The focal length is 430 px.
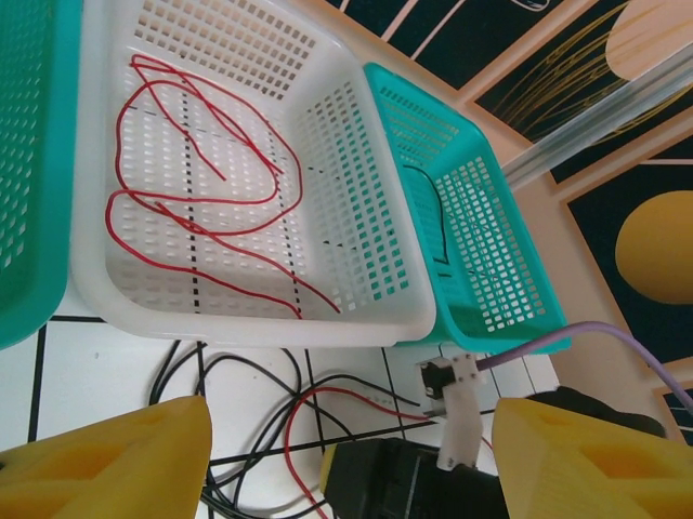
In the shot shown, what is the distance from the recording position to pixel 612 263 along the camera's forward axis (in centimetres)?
71.9

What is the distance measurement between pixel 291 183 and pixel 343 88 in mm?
119

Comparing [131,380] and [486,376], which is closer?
[131,380]

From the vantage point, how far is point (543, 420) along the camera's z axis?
78mm

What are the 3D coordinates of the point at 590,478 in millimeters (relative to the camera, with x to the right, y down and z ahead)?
(35, 31, 61)

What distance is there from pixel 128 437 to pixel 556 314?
0.55m

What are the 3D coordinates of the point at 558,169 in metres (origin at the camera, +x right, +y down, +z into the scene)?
(0.406, -0.176, 0.808)

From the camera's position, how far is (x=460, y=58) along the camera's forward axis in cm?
59.1

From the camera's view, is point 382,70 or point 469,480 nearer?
point 469,480

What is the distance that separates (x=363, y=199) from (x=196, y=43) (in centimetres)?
22.7

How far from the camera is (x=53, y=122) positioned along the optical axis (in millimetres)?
211

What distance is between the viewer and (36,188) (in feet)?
0.65

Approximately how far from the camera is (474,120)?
71.3 cm

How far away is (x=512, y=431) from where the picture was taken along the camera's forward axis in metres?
0.09

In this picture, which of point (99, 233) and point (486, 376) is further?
point (486, 376)

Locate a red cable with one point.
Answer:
(207,207)

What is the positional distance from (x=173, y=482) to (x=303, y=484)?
0.925 ft

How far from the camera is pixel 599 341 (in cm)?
71.5
